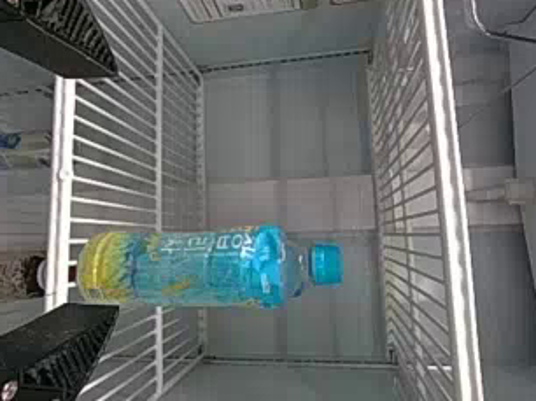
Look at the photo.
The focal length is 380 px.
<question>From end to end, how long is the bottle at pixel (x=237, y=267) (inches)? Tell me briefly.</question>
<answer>8.0 in end to end.</answer>
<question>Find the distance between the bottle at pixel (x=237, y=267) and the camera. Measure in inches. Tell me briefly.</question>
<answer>The camera is 10.8 in from the bottle at pixel (x=237, y=267).</answer>
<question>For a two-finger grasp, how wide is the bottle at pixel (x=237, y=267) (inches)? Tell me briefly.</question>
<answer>It's about 2.1 in across.</answer>
